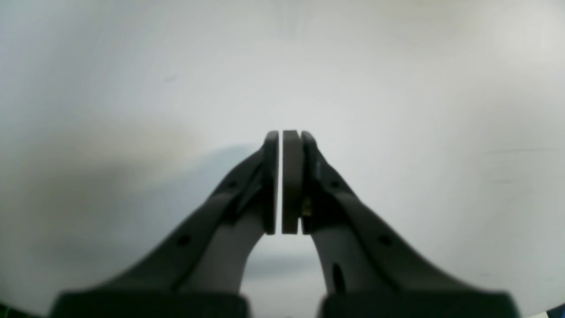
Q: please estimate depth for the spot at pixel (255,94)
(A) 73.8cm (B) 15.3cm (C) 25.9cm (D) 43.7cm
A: B
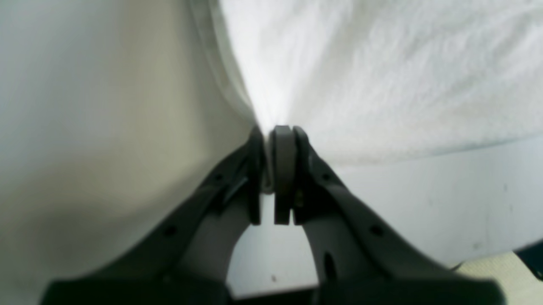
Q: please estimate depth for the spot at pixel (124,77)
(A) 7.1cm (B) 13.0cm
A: B
